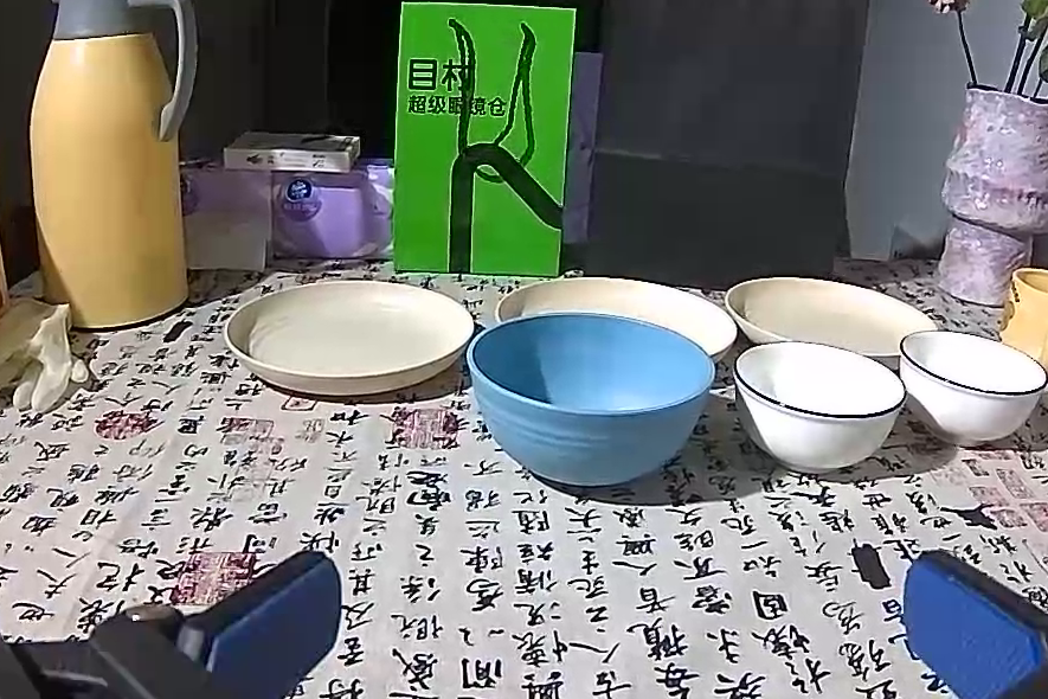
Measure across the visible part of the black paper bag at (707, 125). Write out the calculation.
Actual size ≈ 25.8 cm
Edge pixels: (598, 114), (850, 140)
Size in the image = √((850 - 598)² + (140 - 114)²) = 253 px
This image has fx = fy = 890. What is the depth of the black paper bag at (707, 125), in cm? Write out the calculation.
Distance from the camera = focal length × actual size / size in the image = 890 × 25.8 / 253 = 90.8 cm
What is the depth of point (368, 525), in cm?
48.5
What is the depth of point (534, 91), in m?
0.86
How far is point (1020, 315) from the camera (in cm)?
79.9
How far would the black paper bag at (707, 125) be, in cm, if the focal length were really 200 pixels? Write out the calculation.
Distance from the camera = focal length × actual size / size in the image = 200 × 25.8 / 253 = 20.4 cm
